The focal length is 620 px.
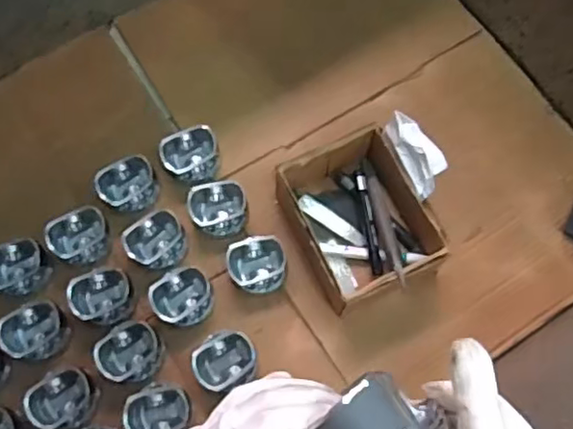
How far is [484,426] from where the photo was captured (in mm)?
261

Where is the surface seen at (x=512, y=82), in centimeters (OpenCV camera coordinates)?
(32.5, -19.0, 89.1)

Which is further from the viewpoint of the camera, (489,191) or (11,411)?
(489,191)

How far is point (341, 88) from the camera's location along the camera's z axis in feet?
3.049

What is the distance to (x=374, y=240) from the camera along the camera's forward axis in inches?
31.72

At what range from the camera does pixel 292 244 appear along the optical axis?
847mm

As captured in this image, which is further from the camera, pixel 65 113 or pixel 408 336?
pixel 65 113

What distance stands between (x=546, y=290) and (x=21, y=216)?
0.747 meters

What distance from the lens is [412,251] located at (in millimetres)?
807

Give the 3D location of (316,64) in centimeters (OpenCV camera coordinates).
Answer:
(4.5, -22.8, 94.2)

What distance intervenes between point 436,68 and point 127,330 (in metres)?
0.569

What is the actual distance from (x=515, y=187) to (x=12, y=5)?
27.80 inches

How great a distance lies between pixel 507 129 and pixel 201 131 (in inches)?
16.90

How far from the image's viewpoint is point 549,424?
0.393 metres

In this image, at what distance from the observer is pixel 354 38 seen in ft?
3.101

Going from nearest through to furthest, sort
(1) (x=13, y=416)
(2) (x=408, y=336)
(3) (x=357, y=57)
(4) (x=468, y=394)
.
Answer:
(4) (x=468, y=394)
(1) (x=13, y=416)
(2) (x=408, y=336)
(3) (x=357, y=57)

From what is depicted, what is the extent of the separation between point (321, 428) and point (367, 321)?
56.1cm

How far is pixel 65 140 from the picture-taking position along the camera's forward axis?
3.067 ft

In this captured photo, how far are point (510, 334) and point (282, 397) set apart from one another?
598 mm

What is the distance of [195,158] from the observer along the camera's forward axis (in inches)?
32.75

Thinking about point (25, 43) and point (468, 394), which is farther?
point (25, 43)

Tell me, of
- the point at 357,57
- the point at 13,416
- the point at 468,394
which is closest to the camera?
the point at 468,394

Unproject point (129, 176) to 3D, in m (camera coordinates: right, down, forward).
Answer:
(-0.215, -0.052, 0.851)
